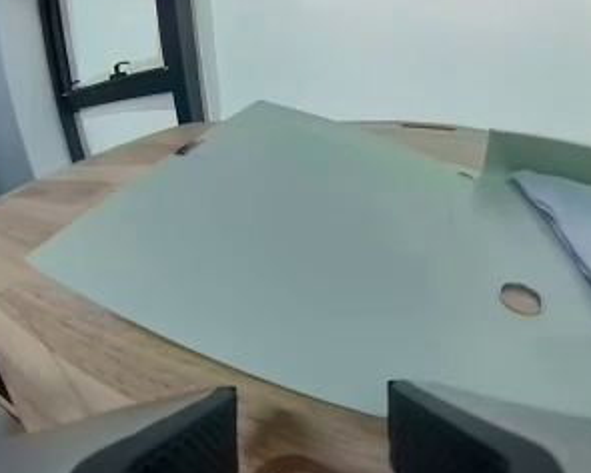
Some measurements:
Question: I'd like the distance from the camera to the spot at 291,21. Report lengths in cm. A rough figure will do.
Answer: The image puts the spot at 291,21 at a depth of 89 cm.

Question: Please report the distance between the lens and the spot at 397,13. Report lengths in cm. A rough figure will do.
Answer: The spot at 397,13 appears at a camera distance of 76 cm.

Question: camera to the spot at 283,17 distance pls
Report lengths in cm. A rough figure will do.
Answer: The scene depth at the spot at 283,17 is 89 cm.

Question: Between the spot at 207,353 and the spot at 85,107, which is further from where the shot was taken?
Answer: Between the spot at 207,353 and the spot at 85,107, the one that lies farther from the camera is the spot at 85,107.

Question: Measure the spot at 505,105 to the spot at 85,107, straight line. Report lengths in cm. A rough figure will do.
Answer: Taking depth into account, the spot at 505,105 and the spot at 85,107 are 189 cm apart.

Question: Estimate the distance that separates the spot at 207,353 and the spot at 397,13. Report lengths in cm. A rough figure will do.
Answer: Straight-line distance, the spot at 207,353 to the spot at 397,13: 103 cm.

